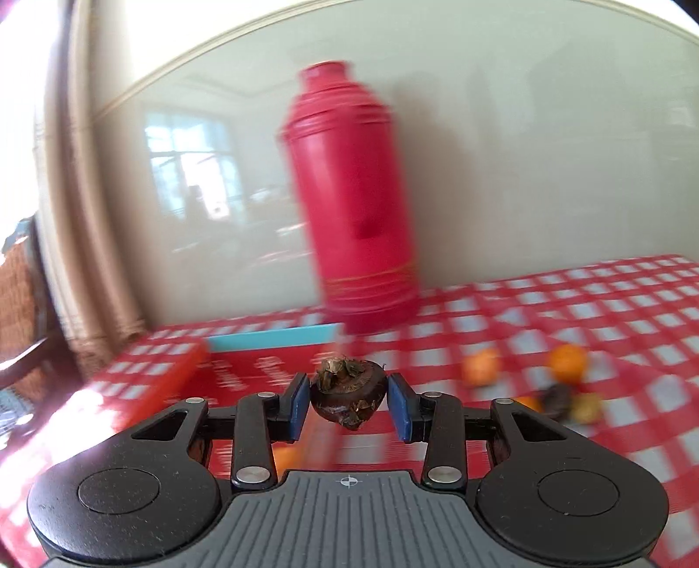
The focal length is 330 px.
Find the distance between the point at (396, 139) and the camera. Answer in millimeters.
470 millimeters
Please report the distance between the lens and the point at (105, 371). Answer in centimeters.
45.6 centimeters
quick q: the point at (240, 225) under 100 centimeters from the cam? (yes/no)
Yes
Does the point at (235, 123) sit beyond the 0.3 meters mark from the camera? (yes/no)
Yes
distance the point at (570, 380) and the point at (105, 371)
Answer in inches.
26.2 inches
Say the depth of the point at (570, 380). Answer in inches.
8.9 inches
